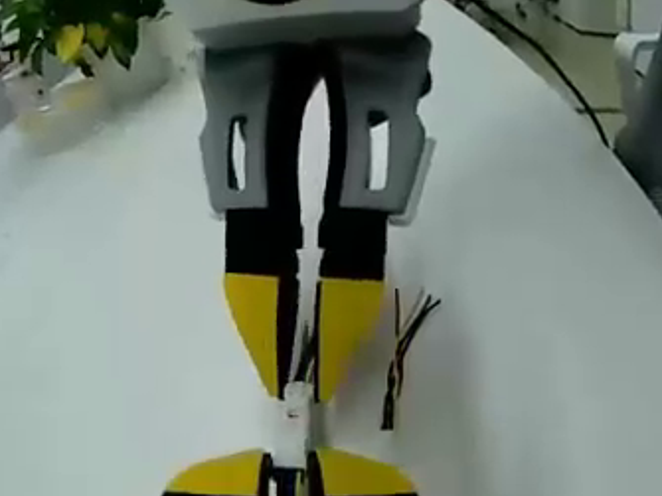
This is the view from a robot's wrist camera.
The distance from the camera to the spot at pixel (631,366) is 15.7 cm.
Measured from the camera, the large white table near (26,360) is 23.0 cm away.
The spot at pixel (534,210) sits 24.6 cm from the camera.
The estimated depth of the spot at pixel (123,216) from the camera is 33.6 cm.
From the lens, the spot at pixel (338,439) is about 16.6 cm away.
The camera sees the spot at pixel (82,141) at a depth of 53.3 cm.
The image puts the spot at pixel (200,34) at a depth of 12.1 cm.
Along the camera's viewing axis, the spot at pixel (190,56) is 60.2 cm out.
